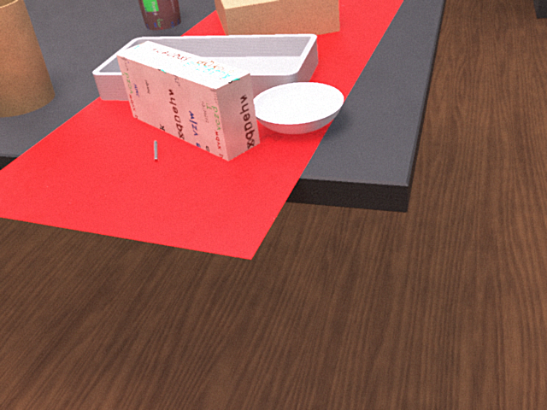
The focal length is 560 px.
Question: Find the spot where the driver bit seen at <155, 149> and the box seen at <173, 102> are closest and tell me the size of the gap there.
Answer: 18 mm

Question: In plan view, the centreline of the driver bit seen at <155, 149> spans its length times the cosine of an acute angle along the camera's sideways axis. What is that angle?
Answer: 79 deg

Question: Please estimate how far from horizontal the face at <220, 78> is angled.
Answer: 0 deg

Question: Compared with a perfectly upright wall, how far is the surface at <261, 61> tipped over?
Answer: 90 deg

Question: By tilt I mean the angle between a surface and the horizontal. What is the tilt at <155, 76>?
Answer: 90 deg

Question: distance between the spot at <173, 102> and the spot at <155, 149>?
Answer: 47 mm

